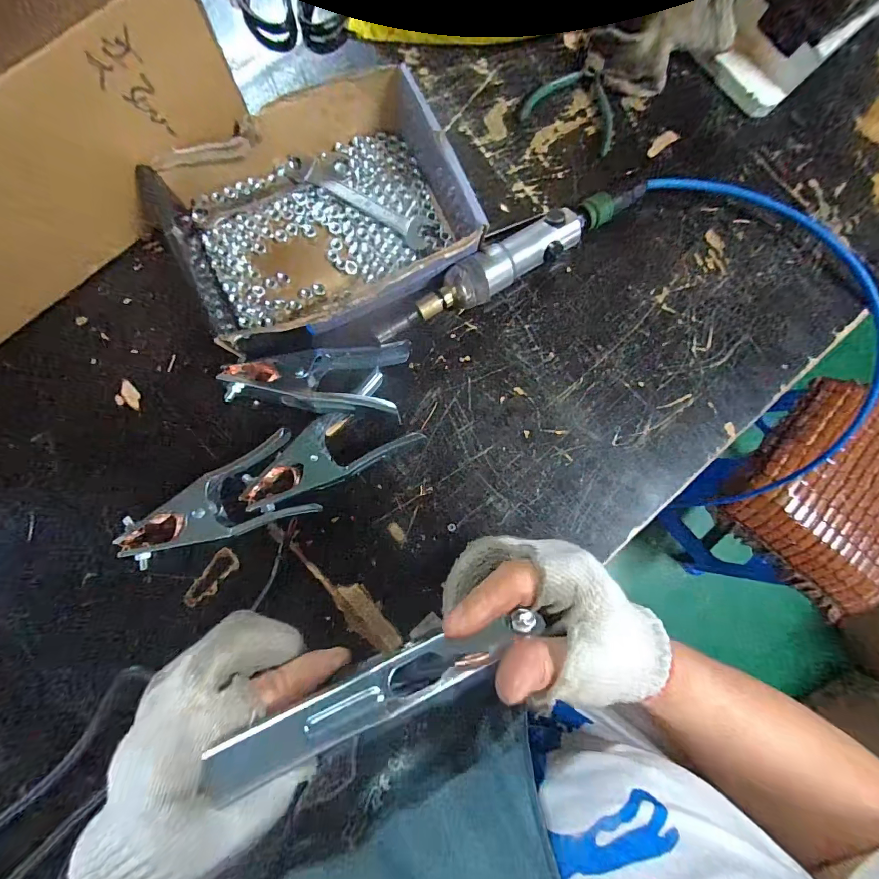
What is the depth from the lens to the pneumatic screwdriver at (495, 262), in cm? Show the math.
Edge pixels: (387, 341), (628, 190)
Physical size across the view ≈ 27.3 cm
Size in pixels = √((628 − 387)² + (341 − 190)²) = 284 px
Focal length ≈ 410 px
Distance = focal length × physical size / size in pixels = 410 × 27.3 / 284 = 39.4 cm
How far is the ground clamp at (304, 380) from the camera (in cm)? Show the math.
Edge pixels: (224, 400), (396, 405)
Physical size across the view ≈ 15.8 cm
Size in pixels = √((396 − 224)² + (405 − 400)²) = 172 px
Distance = focal length × physical size / size in pixels = 410 × 15.8 / 172 = 37.7 cm
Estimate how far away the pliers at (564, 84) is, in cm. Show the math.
Edge pixels: (522, 102), (613, 143)
Physical size across the view ≈ 10.4 cm
Size in pixels = √((613 − 522)² + (143 − 102)²) = 100 px
Distance = focal length × physical size / size in pixels = 410 × 10.4 / 100 = 42.6 cm
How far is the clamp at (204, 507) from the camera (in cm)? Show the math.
Edge pixels: (117, 557), (289, 433)
Physical size across the view ≈ 18.7 cm
Size in pixels = √((289 − 117)² + (557 − 433)²) = 212 px
Distance = focal length × physical size / size in pixels = 410 × 18.7 / 212 = 36.2 cm
